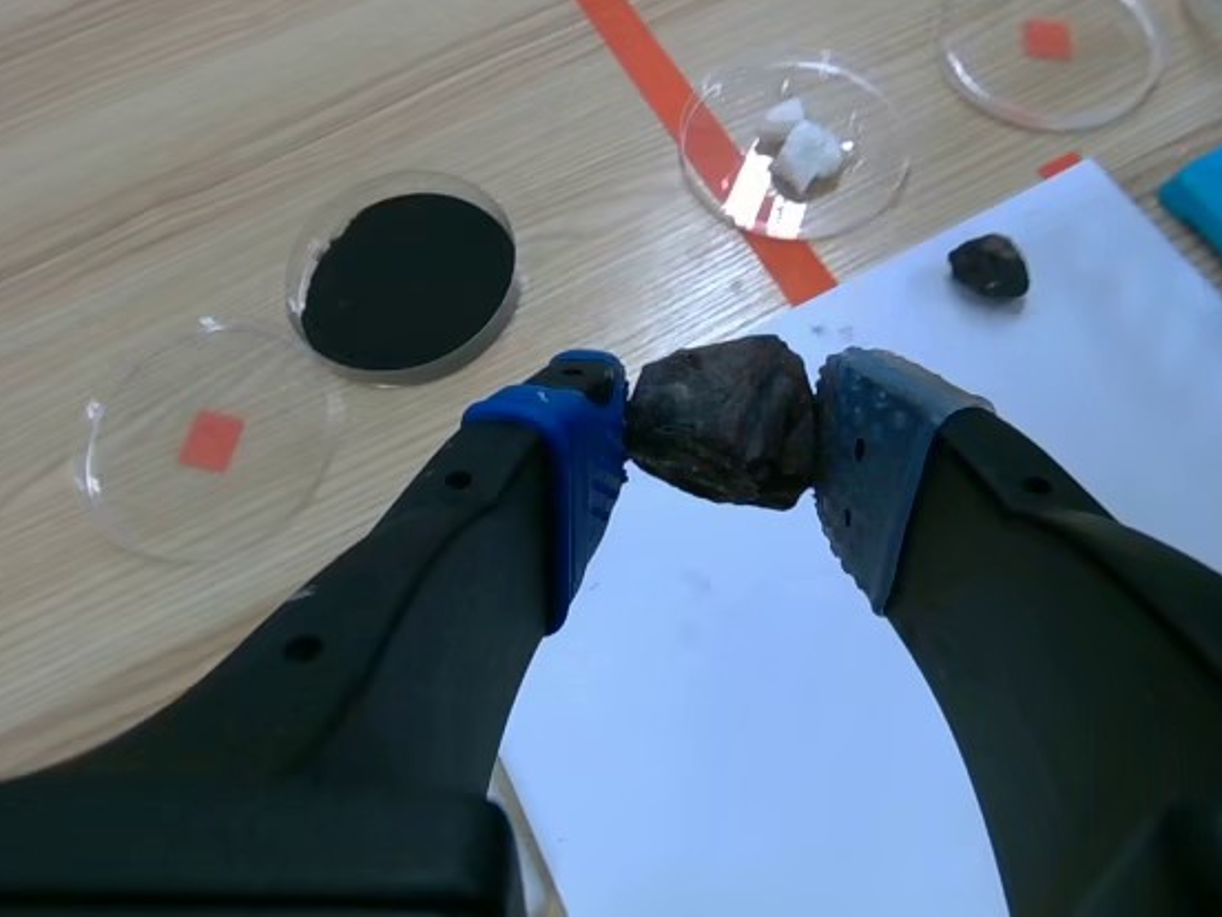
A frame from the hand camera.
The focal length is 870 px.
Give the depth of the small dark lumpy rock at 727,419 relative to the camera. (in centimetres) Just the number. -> 13.4
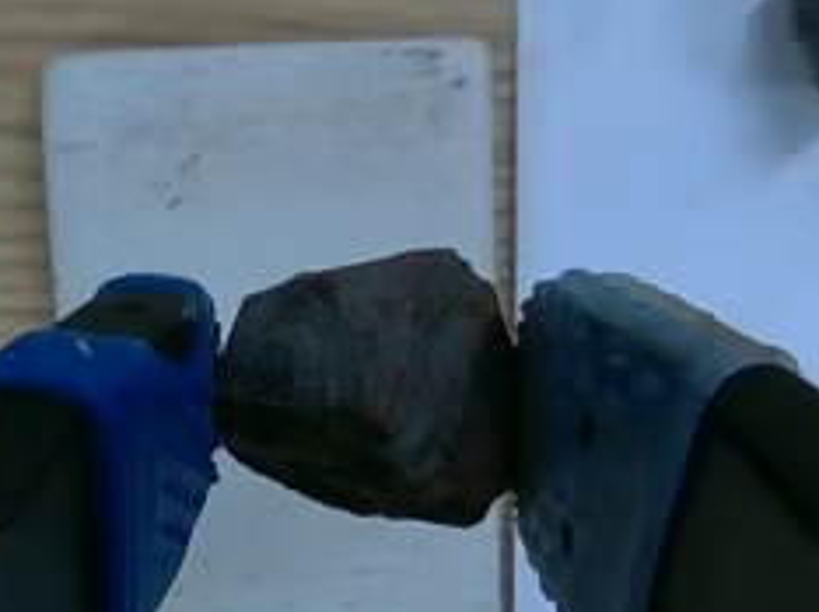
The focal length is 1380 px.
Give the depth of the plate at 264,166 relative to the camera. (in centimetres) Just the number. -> 19.2
